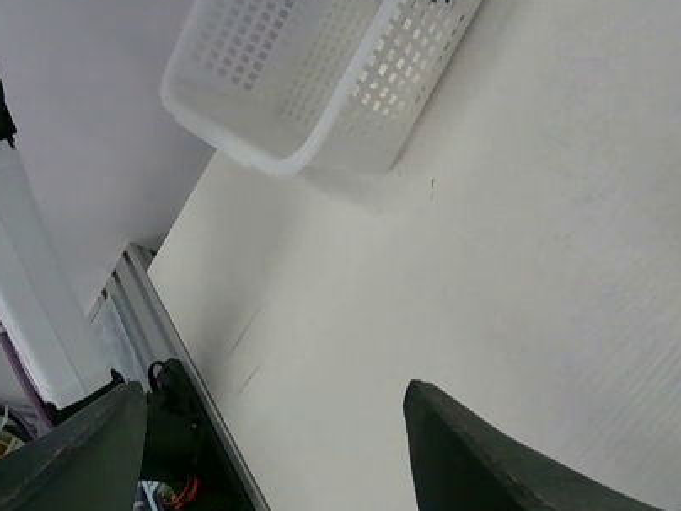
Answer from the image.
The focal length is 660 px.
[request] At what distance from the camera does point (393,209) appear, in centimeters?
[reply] 51 centimeters
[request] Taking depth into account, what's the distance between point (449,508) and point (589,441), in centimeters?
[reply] 27 centimeters
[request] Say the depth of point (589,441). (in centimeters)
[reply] 35 centimeters
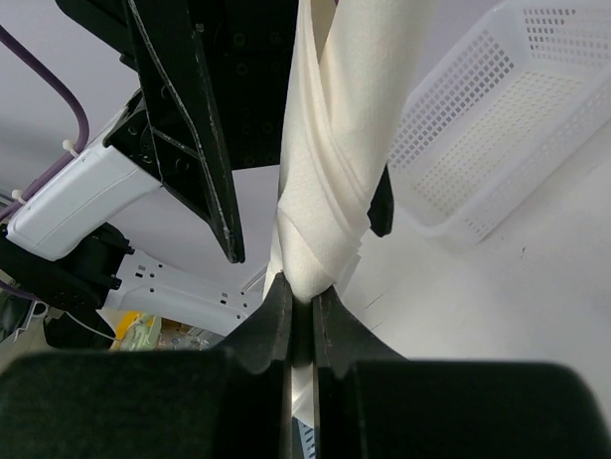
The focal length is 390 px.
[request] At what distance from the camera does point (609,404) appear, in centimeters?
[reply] 34 centimeters
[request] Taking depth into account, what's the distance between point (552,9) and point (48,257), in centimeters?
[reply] 69 centimeters
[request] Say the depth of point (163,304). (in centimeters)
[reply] 46 centimeters
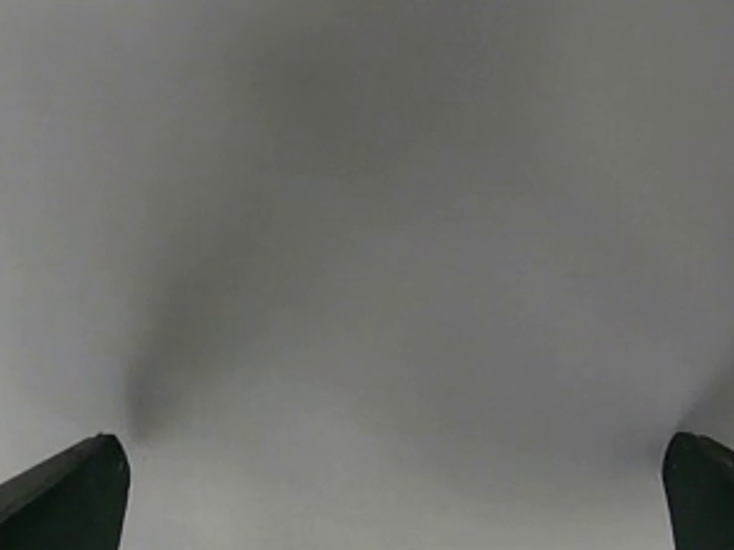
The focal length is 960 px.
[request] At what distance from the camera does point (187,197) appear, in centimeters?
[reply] 14 centimeters
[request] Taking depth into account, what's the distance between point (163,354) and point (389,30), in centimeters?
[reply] 6 centimeters
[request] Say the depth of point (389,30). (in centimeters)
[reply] 13 centimeters
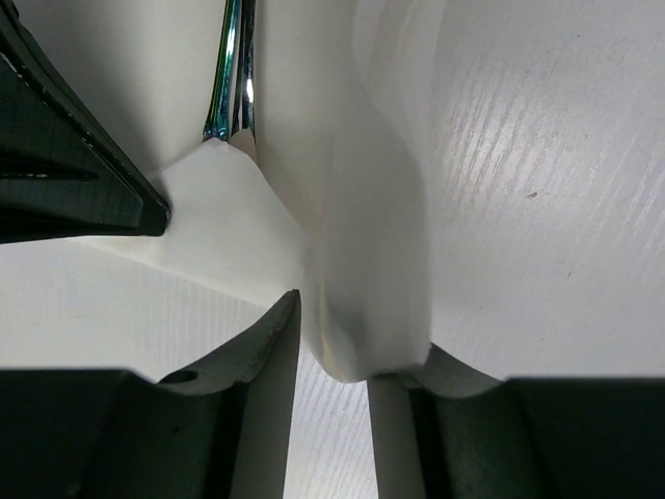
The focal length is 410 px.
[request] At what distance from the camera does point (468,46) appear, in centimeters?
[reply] 14 centimeters
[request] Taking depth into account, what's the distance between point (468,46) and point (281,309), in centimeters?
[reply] 11 centimeters
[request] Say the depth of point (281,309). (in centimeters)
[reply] 12 centimeters
